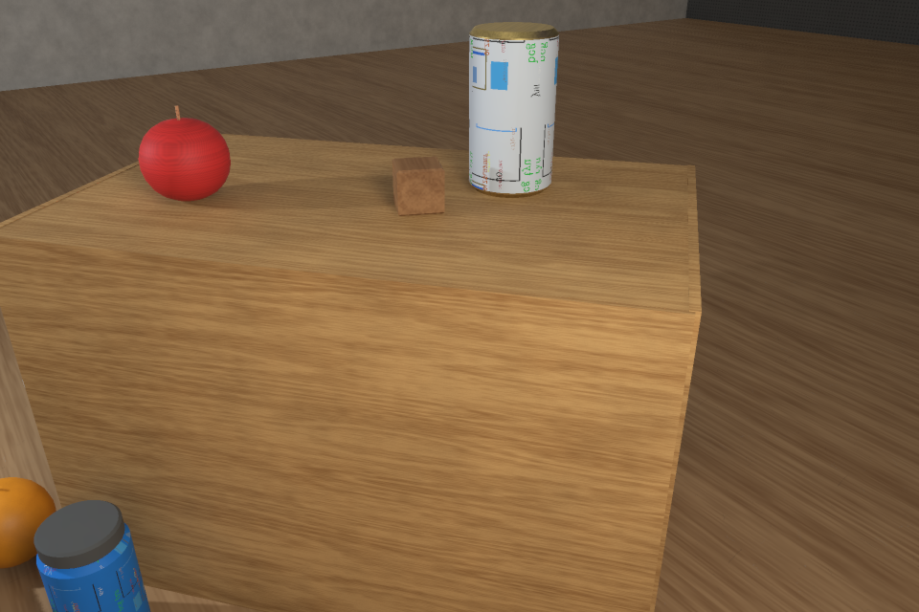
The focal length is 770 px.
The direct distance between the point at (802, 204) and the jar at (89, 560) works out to 140.6 cm.
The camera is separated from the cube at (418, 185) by 55.0 cm.
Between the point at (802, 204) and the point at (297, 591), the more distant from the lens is the point at (802, 204).
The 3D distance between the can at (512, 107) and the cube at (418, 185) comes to 9.0 cm.
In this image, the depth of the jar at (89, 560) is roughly 54.4 cm.
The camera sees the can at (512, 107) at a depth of 56.0 cm.
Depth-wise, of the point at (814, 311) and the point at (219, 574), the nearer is the point at (219, 574).
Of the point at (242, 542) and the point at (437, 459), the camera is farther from the point at (242, 542).
